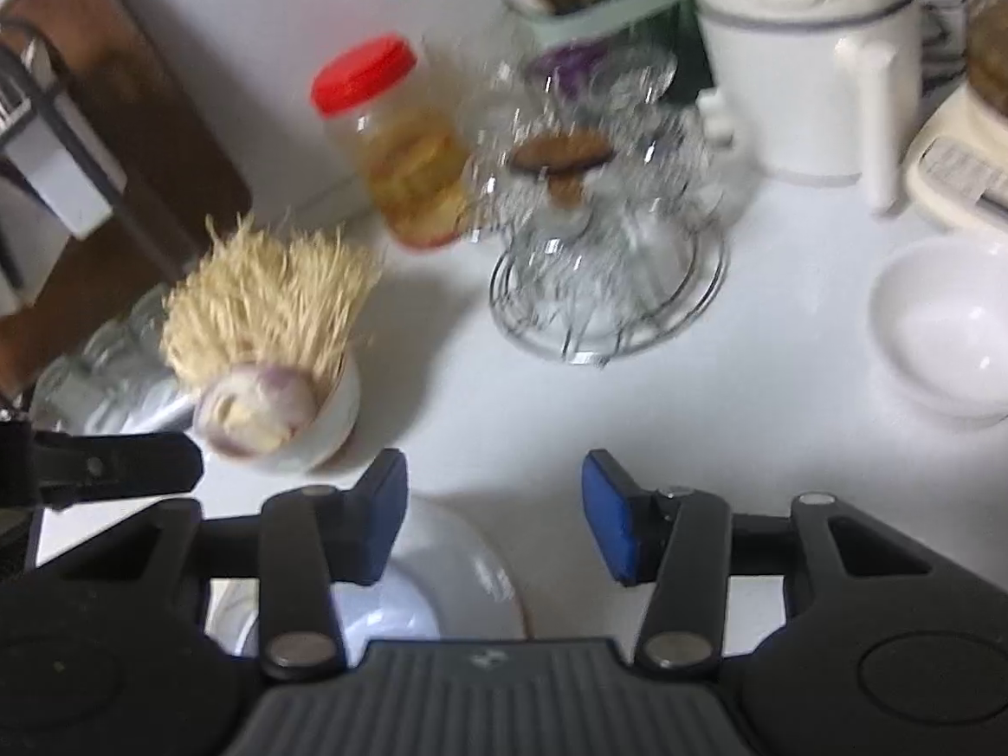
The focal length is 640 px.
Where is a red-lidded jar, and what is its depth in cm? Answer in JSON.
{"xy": [373, 97], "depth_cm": 46.7}
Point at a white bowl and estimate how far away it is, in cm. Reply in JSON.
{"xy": [965, 324], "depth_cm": 30.1}
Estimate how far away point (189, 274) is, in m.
0.44
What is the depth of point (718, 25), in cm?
38.7
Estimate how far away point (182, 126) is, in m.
0.47
